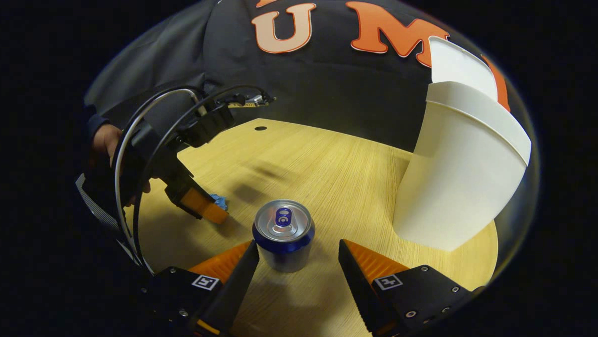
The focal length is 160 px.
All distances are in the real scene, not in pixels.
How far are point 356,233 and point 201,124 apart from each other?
0.932 feet

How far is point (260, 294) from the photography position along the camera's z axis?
0.128 metres

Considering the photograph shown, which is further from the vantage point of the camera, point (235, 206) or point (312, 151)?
point (312, 151)

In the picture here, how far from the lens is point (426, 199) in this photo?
0.150 m

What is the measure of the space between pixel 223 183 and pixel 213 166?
9.6cm

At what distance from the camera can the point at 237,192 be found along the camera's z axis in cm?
29.6

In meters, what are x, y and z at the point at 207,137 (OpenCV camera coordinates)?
(-0.123, -0.049, 0.188)

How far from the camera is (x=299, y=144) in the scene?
1.650ft

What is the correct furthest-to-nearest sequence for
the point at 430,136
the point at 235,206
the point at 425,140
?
the point at 235,206, the point at 425,140, the point at 430,136

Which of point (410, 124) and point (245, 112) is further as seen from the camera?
point (245, 112)

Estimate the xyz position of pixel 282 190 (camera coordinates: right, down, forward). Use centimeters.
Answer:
(-3.3, 4.8, 30.8)

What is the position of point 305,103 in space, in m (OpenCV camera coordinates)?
(0.026, -0.296, 0.599)

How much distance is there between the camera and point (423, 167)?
168 millimetres

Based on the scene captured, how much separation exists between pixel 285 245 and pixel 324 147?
41.1 centimetres

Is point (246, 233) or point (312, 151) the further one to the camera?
point (312, 151)

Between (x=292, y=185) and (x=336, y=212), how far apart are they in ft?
0.366

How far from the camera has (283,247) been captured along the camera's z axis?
0.116m

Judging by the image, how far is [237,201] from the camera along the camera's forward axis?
0.900 ft

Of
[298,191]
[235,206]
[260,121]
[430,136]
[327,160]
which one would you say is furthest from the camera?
[260,121]

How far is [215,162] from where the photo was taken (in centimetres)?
39.6

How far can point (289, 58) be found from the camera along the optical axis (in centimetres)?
45.7

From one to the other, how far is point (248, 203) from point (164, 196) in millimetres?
220

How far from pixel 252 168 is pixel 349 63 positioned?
0.468 meters
